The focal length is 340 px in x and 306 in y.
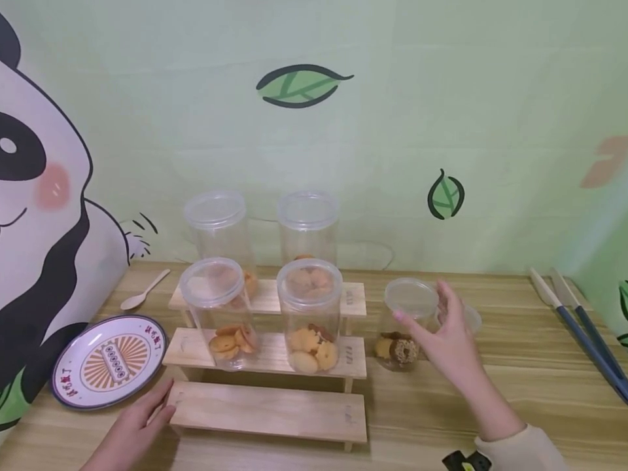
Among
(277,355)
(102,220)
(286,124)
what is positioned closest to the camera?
(277,355)

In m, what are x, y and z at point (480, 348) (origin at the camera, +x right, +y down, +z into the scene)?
(0.299, 0.228, 0.647)

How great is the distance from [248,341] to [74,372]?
36.6 cm

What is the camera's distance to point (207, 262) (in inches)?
15.71

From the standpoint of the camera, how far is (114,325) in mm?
652

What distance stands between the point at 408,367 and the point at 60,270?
634mm

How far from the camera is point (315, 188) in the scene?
25.06 inches

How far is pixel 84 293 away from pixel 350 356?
1.777ft

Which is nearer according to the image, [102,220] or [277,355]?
[277,355]

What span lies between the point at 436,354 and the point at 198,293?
32.7cm

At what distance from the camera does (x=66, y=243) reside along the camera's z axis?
58.1 centimetres

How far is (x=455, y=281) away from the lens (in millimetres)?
790

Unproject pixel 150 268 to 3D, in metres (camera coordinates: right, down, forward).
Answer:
(-0.413, 0.091, 0.820)

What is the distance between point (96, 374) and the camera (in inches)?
22.58

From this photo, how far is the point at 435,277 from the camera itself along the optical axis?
0.79m

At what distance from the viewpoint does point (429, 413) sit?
0.52 m

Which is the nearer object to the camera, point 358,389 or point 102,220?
point 358,389

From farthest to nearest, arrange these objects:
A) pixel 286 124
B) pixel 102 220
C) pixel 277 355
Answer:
pixel 102 220 > pixel 286 124 > pixel 277 355

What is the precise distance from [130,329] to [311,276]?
1.384ft

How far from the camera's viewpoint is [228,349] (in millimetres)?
471

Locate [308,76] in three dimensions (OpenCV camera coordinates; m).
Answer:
(-0.008, -0.258, 0.496)

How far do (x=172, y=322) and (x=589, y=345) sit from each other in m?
0.75
